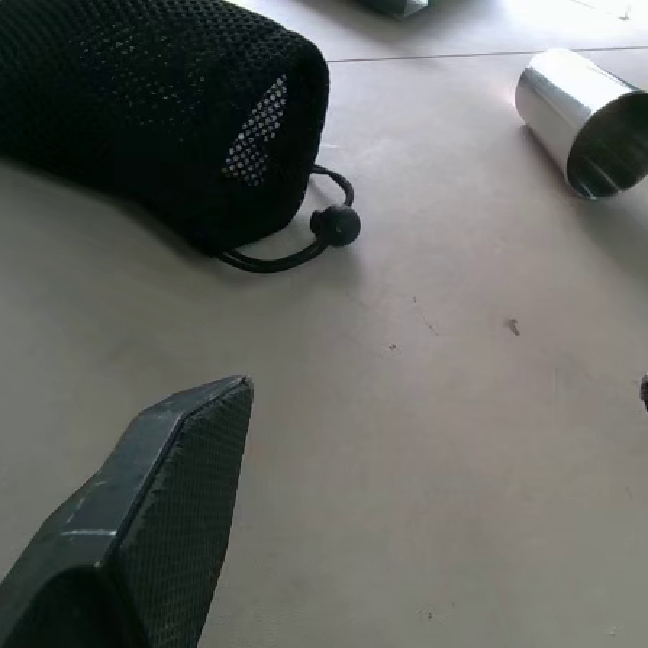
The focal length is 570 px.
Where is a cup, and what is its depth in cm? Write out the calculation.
Location: (592, 123)
Opposite edges: (562, 172), (612, 75)
Size in pixels = sqrt((612 - 562)^2 + (172 - 75)^2) = 109 px
Physical size ≈ 5.3 cm
Distance = focal length * physical size / size in pixels = 570 * 5.3 / 109 = 27.7 cm
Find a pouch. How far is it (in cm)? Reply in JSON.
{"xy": [132, 108], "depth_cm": 18.2}
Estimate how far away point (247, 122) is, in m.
0.187
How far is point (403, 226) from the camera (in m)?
0.231
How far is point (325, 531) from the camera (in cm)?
13.8
